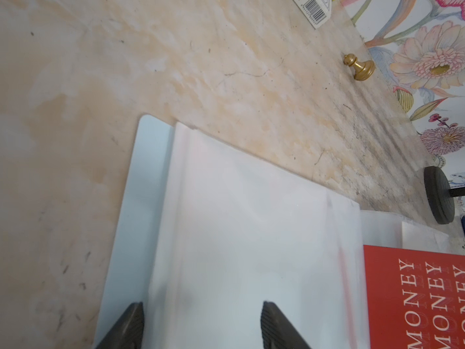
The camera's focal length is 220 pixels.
[INFO] the red card depth along approach from the fingertips (mm): 59
[INFO] the red card horizontal side vs hand: right
